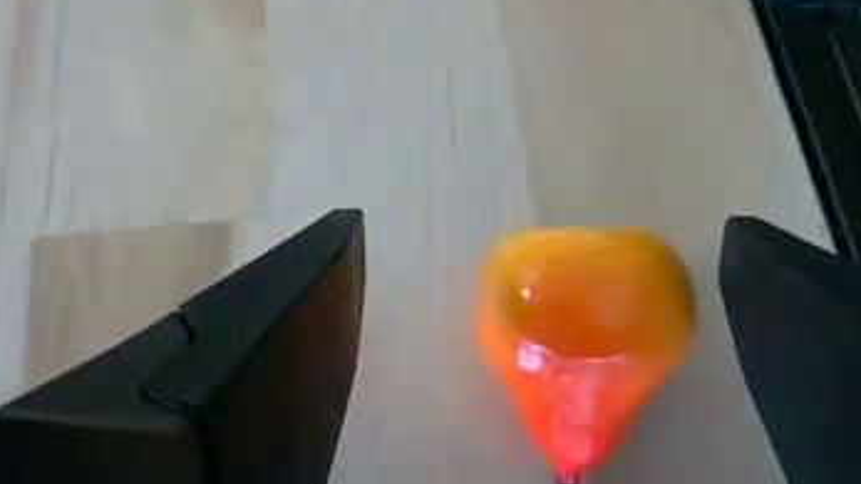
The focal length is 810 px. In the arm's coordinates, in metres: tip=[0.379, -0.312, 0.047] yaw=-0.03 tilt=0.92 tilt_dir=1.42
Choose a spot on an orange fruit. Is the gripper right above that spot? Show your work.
Orange fruit: at (584, 321)
Going straight down, the gripper lands at: (546, 264)
Offset right in the picture ≈ 0.004 m
Offset up in the picture ≈ -0.009 m
Picture right, in the arm's axes = (cos(yaw), sin(yaw)) = (cos(-0.03), sin(-0.03)) = (1.000, -0.030)
Picture up, in the arm's axes = (-sin(yaw), cos(yaw)) = (0.030, 1.000)
Move = offset right × picture right + offset up × picture up = 0.004 × (1.000, -0.030) + (-0.009) × (0.030, 1.000) = (0.004, -0.009) m
New position = tip + move = (0.379, -0.312) + (0.004, -0.009) = (0.383, -0.321) m
Length of the move = √(0.004² + (-0.009)²) = 0.010 m
Lined up (within 0.02 m)? 0.010 < 0.02, so yes
